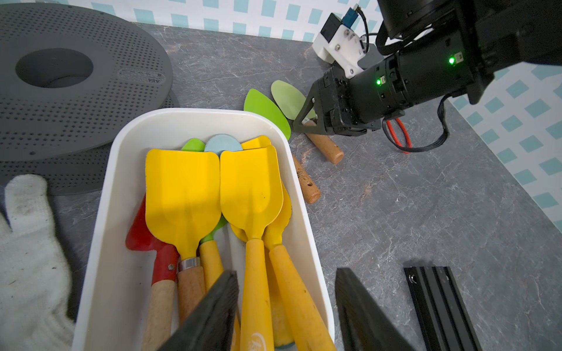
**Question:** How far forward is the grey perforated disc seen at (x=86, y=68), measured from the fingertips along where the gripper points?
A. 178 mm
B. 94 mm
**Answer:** A. 178 mm

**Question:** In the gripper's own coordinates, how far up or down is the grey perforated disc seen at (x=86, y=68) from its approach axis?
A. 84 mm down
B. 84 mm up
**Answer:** B. 84 mm up

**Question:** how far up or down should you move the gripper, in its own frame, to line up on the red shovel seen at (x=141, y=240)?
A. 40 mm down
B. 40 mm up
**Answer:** A. 40 mm down

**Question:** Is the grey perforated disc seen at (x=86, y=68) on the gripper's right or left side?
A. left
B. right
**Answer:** A. left

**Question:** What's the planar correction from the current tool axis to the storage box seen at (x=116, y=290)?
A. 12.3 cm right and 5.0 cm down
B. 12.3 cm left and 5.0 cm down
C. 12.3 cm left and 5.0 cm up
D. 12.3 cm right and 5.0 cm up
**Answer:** B. 12.3 cm left and 5.0 cm down

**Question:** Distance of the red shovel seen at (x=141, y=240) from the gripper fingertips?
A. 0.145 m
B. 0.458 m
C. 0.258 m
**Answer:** A. 0.145 m

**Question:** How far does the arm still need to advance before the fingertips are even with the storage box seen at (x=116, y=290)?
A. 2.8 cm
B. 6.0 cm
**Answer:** A. 2.8 cm

